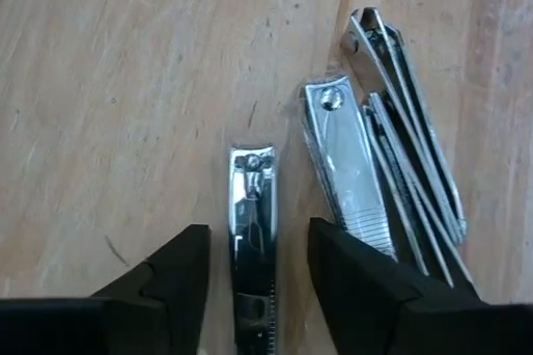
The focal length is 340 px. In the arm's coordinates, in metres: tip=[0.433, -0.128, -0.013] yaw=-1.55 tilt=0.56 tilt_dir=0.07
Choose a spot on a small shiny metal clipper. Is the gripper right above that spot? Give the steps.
Small shiny metal clipper: pixel (253, 206)
Where the gripper would land: (258, 230)
Error right in the picture ≈ -0.002 m
Error up in the picture ≈ 0.006 m
Picture right, in the arm's axes = (cos(yaw), sin(yaw)) = (cos(-1.55), sin(-1.55)) = (0.021, -1.000)
Picture up, in the arm's axes = (-sin(yaw), cos(yaw)) = (1.000, 0.021)
Move = error right × picture right + error up × picture up = -0.002 × (0.021, -1.000) + 0.006 × (1.000, 0.021) = (0.006, 0.002) m
Goal = tip + move = (0.433, -0.128) + (0.006, 0.002) = (0.439, -0.126) m
Distance to move = √(0.006² + 0.002²) = 0.006 m
Lined up (within 0.02 m)? 0.006 < 0.02, so yes
